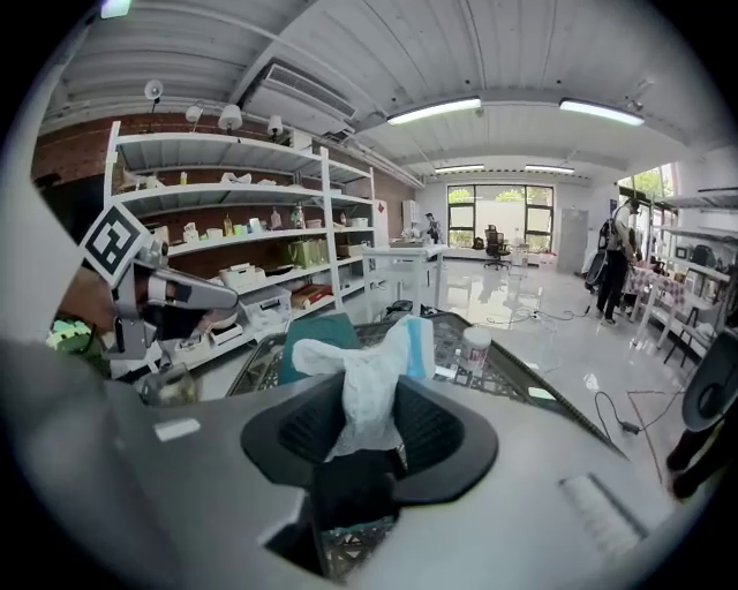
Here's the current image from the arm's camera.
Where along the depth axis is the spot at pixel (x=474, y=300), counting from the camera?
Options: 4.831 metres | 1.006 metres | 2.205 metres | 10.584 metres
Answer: 2.205 metres
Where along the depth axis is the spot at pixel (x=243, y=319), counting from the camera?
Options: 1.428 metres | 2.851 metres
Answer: 1.428 metres
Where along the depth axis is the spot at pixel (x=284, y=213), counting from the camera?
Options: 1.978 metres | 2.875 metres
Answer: 1.978 metres
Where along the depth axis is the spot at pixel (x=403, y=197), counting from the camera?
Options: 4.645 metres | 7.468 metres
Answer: 4.645 metres
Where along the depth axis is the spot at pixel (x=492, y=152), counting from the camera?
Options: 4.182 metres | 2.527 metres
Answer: 2.527 metres
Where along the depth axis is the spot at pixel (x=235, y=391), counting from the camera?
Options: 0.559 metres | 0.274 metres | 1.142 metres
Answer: 0.274 metres
